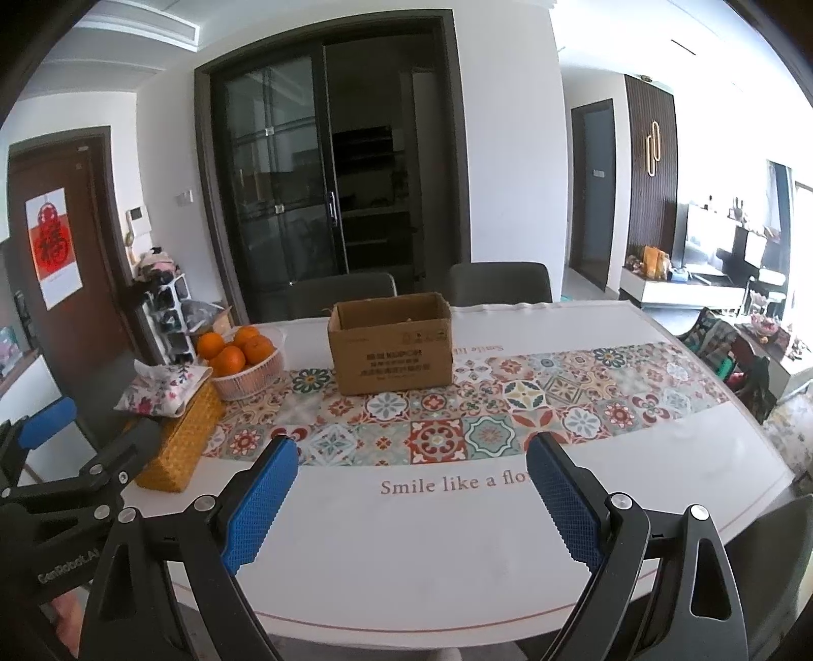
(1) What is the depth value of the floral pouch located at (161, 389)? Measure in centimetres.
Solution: Its depth is about 45.0 cm.
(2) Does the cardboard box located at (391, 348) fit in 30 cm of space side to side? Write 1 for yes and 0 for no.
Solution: 1
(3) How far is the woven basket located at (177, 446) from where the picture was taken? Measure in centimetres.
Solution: 42.4 cm from the camera.
